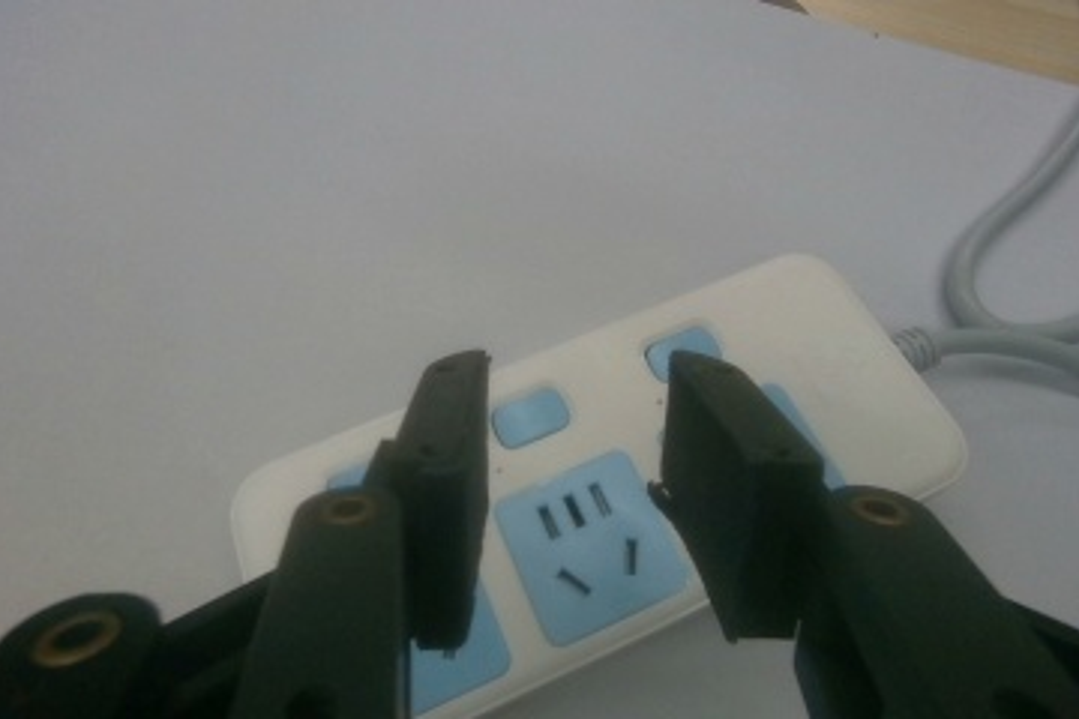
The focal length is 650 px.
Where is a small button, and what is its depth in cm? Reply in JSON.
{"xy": [529, 414], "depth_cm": 16.0}
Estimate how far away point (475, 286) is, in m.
0.213
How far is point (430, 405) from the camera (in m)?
0.087
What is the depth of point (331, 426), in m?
0.193
